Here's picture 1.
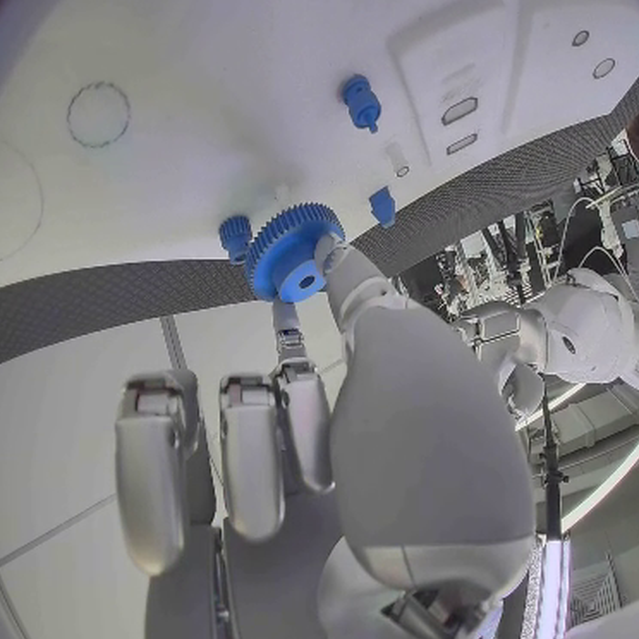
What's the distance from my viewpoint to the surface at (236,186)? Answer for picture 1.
12.6 cm

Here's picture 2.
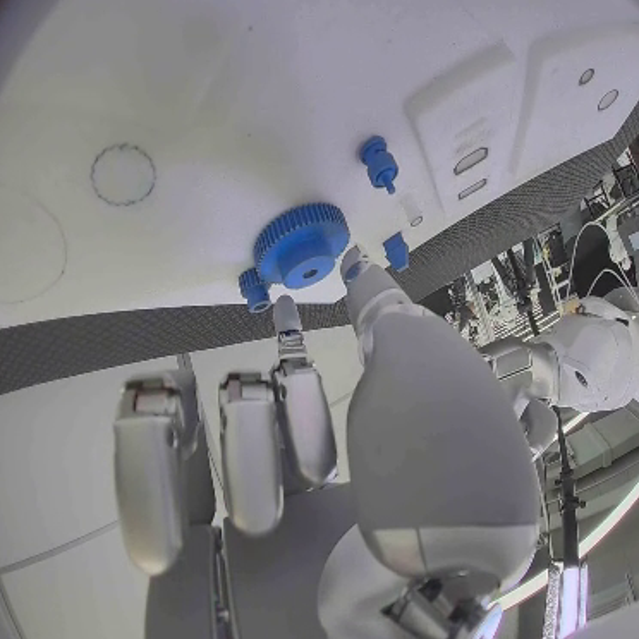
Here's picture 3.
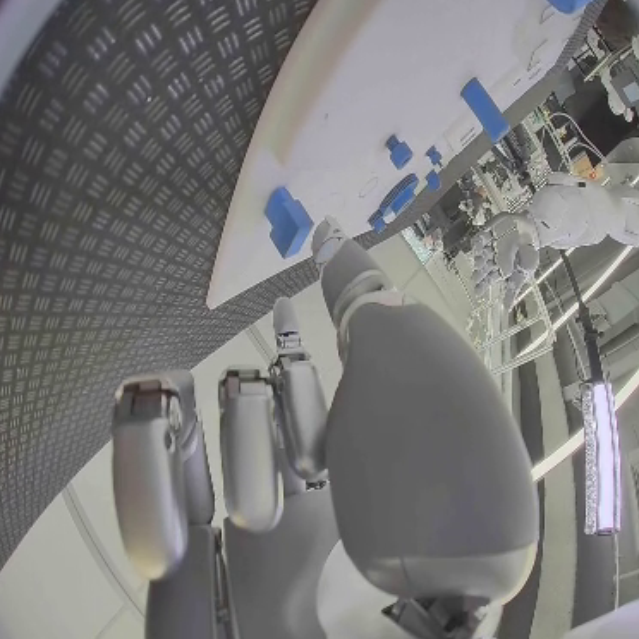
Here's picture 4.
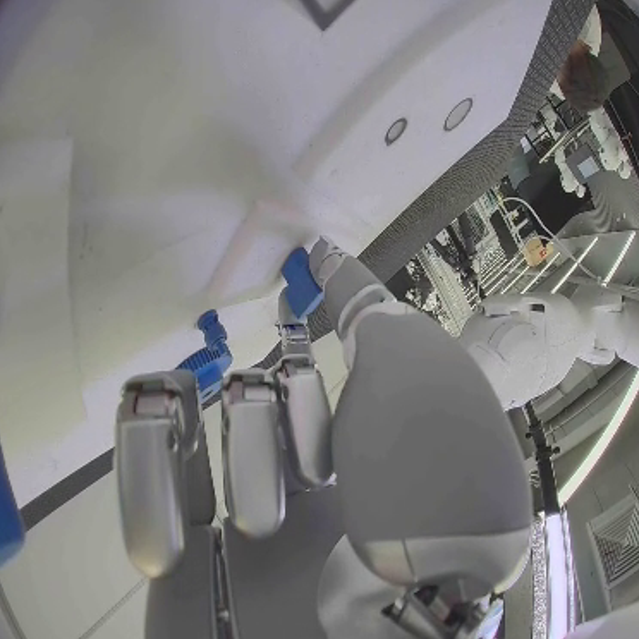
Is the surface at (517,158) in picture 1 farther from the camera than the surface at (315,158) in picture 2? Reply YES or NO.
YES

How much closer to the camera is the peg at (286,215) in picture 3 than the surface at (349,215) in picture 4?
2.7 cm

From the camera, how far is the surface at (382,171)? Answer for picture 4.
12.4 cm

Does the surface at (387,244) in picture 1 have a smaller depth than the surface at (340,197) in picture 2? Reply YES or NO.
NO

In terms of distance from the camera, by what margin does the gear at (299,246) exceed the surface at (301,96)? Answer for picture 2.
6.4 cm

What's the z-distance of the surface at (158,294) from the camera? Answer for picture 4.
8.9 cm

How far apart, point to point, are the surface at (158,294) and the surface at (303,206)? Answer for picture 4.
7.4 cm

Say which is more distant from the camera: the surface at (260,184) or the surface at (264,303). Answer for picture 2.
The surface at (264,303)

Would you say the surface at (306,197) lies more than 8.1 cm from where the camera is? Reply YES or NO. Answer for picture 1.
YES

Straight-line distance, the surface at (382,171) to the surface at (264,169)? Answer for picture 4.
7.5 cm

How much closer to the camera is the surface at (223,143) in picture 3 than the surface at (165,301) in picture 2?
6.1 cm

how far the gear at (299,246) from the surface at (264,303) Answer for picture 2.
4.8 cm

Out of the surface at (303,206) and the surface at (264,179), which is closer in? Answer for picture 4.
The surface at (264,179)

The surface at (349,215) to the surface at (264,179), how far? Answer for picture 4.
7.9 cm

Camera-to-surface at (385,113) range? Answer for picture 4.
8.4 cm

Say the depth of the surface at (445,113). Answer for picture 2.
8.4 cm

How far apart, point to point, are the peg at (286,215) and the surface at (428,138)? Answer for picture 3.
17.9 cm

